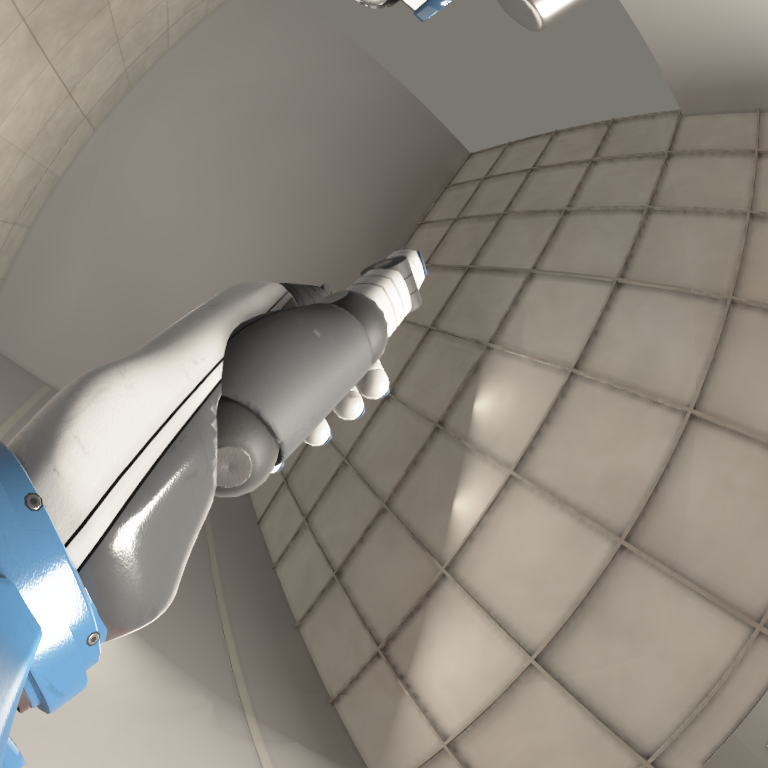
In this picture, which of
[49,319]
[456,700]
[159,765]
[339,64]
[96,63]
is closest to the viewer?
[159,765]

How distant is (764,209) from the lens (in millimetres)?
1152

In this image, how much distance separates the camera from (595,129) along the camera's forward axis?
2.438 m

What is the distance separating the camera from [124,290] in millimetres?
2834

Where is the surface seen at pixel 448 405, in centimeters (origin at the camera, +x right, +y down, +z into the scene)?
(36.4, 12.1, 222.4)

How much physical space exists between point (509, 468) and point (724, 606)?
1129 millimetres

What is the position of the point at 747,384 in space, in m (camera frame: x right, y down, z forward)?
(1.353, 0.002, 1.043)

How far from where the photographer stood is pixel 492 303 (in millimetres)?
2424

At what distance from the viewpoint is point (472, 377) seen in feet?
7.348

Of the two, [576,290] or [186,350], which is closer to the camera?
[186,350]

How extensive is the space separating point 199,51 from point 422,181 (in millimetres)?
2629

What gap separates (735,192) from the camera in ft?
4.303

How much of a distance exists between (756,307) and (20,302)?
4864 mm

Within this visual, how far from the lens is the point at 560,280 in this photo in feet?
6.763

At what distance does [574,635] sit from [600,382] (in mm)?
1063

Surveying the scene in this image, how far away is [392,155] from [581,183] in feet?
6.680

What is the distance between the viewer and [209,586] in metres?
2.064

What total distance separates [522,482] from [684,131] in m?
2.505

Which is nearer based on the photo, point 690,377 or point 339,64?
point 690,377

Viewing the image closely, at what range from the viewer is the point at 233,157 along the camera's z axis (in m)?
2.927

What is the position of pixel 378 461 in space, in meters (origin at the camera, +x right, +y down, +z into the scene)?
(-0.035, 0.493, 2.498)

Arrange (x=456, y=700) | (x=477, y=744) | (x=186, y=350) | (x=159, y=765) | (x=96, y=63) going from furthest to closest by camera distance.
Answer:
(x=96, y=63) → (x=456, y=700) → (x=477, y=744) → (x=159, y=765) → (x=186, y=350)

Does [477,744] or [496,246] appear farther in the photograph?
[496,246]
